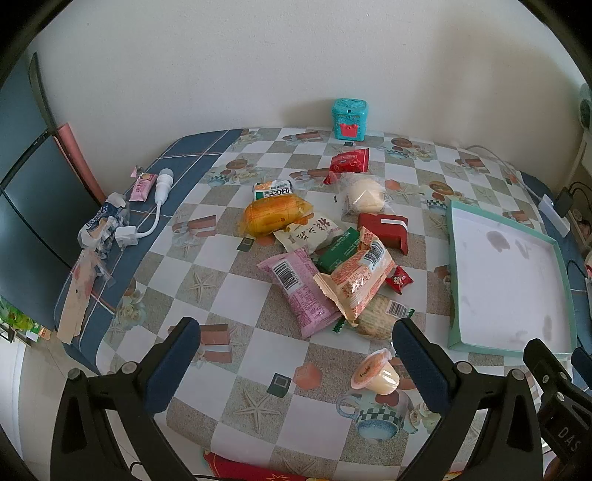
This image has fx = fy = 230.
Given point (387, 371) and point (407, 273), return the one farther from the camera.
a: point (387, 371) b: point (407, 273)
b
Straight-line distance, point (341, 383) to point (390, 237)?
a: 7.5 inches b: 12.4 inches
a
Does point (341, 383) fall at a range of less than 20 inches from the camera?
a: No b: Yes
b
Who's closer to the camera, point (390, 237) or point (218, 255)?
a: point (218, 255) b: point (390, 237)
b
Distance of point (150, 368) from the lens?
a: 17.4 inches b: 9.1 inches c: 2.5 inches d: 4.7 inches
c
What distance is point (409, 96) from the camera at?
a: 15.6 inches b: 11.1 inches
a
